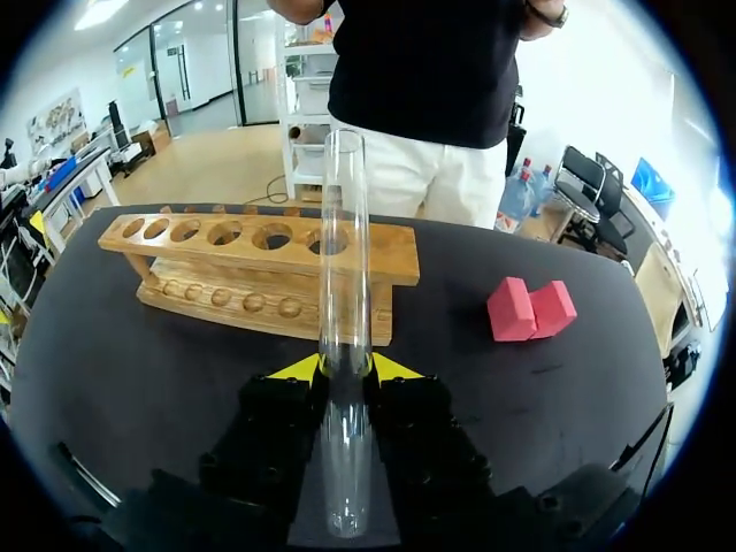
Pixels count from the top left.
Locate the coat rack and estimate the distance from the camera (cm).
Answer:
Not in this picture.
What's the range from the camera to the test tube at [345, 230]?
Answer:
10.1 cm.
